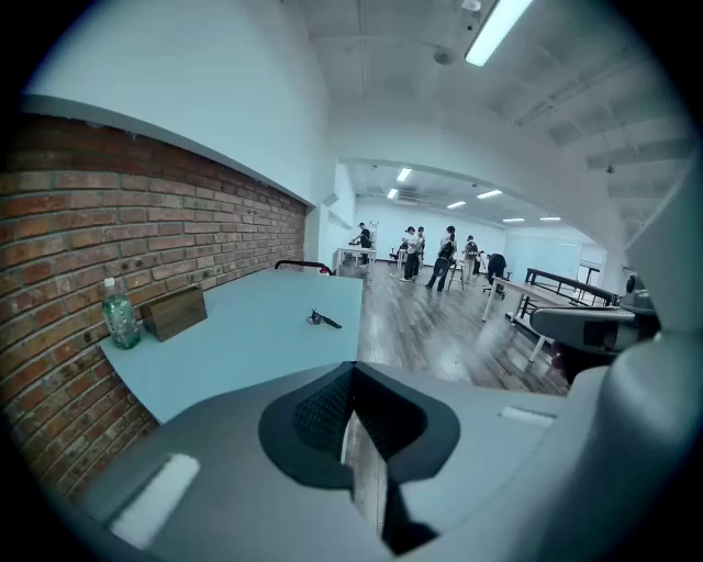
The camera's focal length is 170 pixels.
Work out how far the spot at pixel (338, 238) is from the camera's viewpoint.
around 464.4 cm
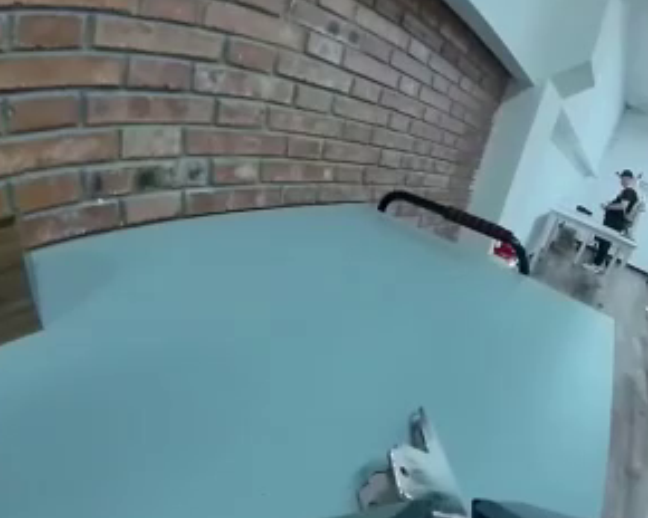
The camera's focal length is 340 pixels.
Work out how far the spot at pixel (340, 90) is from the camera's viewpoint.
around 86.9 cm
